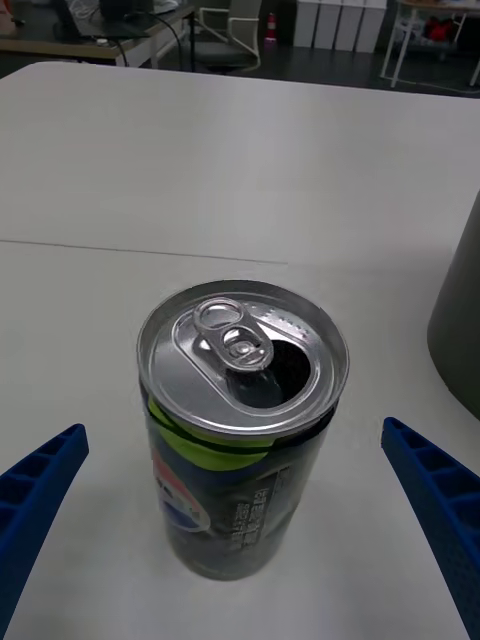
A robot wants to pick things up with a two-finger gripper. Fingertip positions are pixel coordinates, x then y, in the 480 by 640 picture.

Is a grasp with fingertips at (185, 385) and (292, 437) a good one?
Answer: No

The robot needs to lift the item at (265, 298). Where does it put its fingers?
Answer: [[113, 398], [364, 425]]

